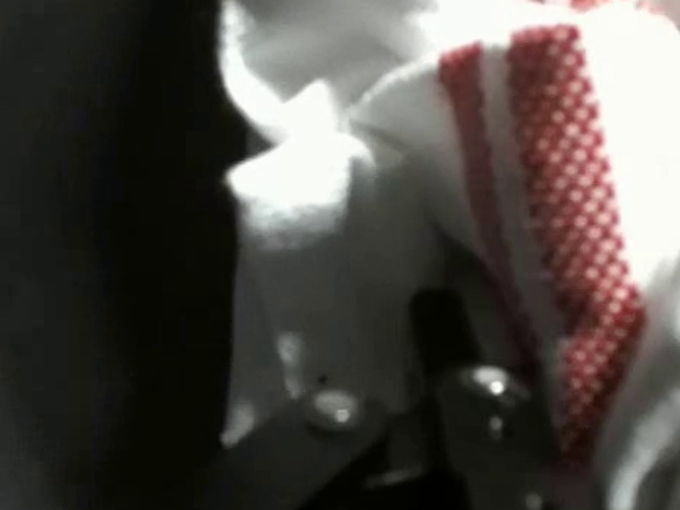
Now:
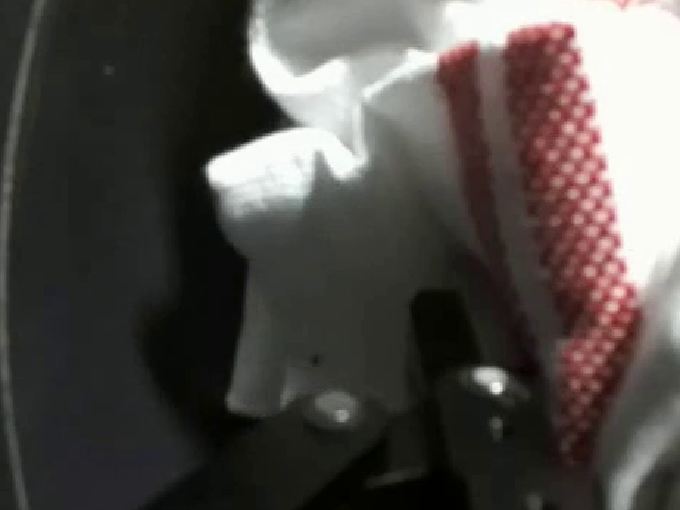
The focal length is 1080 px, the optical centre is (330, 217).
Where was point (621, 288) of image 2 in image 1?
moved
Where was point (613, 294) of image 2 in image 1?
moved
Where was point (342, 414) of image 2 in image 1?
on the gripper
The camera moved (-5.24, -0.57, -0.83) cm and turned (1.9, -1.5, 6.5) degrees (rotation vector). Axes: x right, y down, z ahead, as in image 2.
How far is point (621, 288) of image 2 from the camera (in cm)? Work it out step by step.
Same point in image 1: it moved, so can't triangulate
Estimated depth ≈ 12.1 cm
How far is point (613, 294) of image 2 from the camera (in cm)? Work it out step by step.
Same point in image 1: it moved, so can't triangulate
Estimated depth ≈ 12.1 cm
